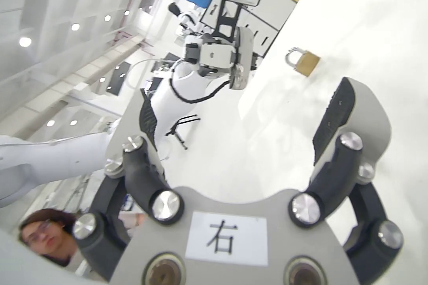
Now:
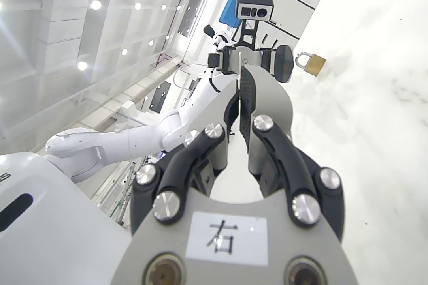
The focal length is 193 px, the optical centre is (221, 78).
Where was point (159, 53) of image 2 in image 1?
[117, 30]
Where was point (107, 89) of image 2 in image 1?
[55, 69]
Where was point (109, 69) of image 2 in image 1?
[57, 46]
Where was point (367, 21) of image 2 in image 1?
[382, 17]
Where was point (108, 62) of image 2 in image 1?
[55, 39]
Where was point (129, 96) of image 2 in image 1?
[82, 77]
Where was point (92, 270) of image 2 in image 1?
out of view
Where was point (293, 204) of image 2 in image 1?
on the gripper
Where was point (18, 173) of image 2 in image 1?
out of view
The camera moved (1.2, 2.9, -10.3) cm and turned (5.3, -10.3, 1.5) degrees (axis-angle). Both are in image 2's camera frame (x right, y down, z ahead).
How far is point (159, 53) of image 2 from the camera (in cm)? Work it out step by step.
Same point in image 1: (117, 30)
Lens distortion: small
Corrected for the turn = (117, 30) rotated by (-5.3, 10.3, -1.5) degrees = (159, 53)
Disparity in x = 159 - 159 = 0 px, too small to triangulate
Depth by eye ~ 592.5 cm
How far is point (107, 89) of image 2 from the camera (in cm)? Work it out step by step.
Same point in image 1: (55, 69)
Lens distortion: too large to triangulate
Depth by eye ~ 460.1 cm
